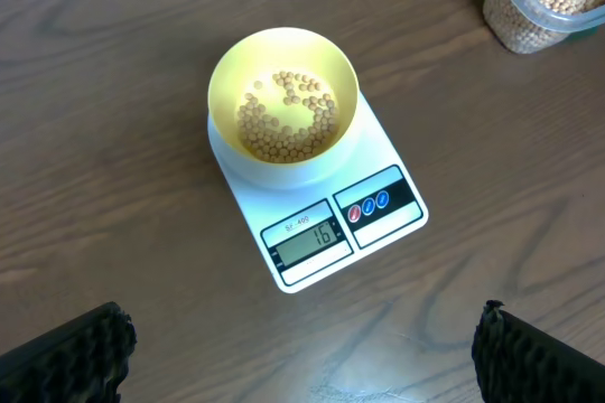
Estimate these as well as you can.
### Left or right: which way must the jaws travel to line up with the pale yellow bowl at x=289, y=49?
left

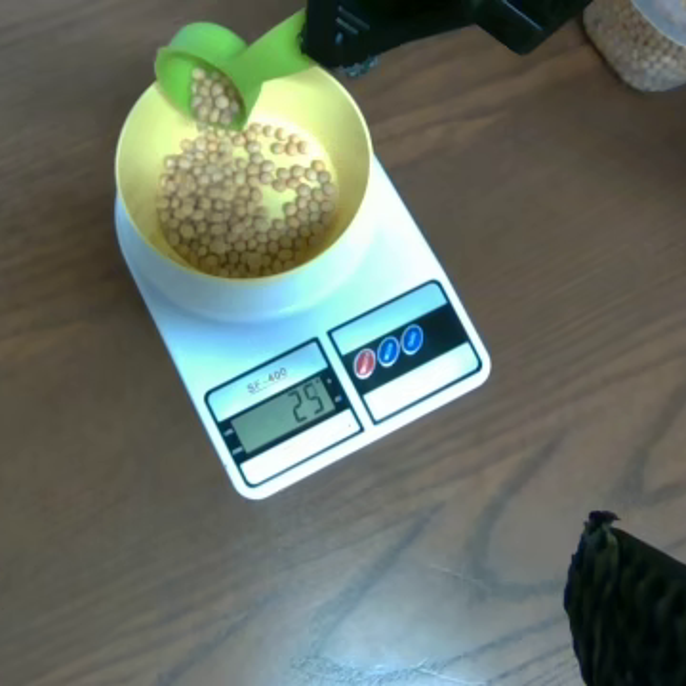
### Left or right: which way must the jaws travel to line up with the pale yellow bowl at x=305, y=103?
right

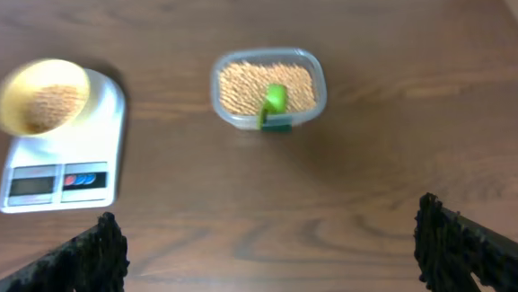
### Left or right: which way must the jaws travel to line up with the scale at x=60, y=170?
left

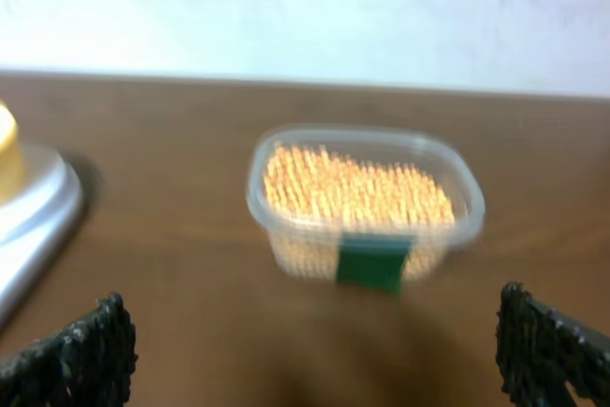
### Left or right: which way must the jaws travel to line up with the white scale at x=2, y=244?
left

